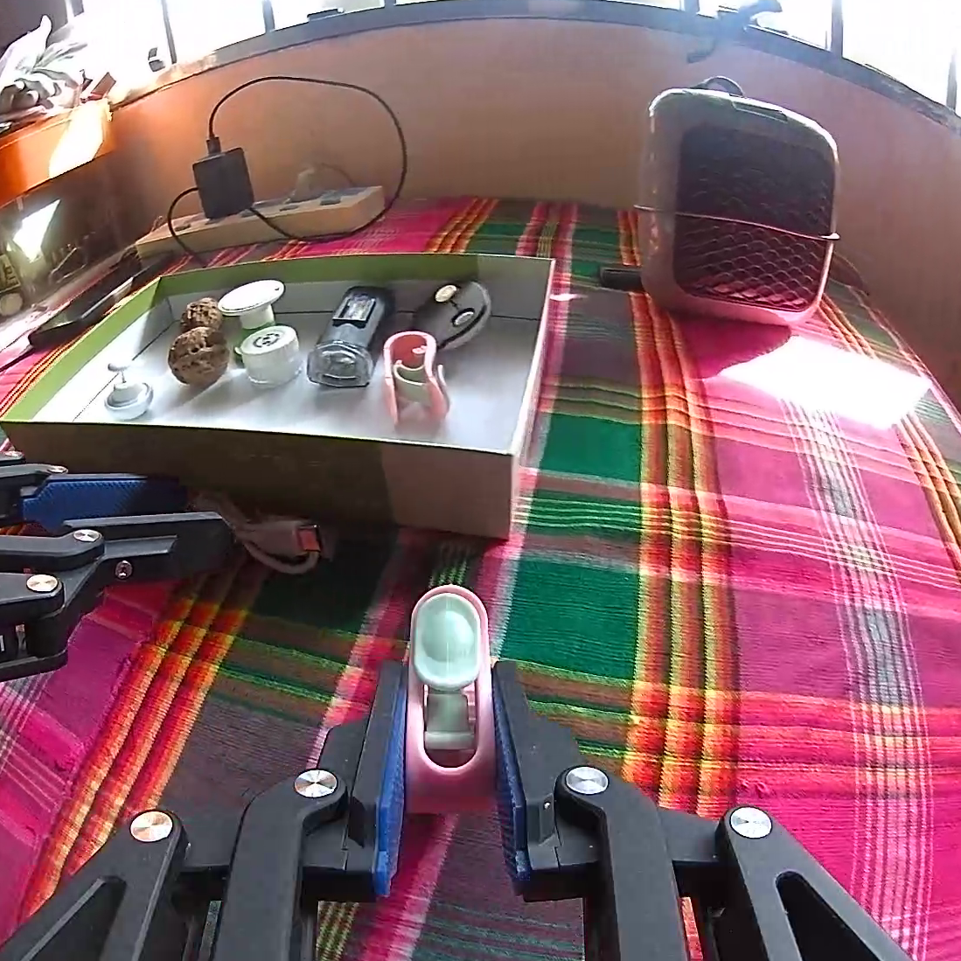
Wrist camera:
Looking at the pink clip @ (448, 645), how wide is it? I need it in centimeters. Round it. 2 centimeters
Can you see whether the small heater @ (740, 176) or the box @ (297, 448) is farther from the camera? the small heater
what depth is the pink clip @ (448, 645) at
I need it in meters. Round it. 0.11 meters
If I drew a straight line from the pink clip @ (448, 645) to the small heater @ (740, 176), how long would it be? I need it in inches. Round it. 10 inches
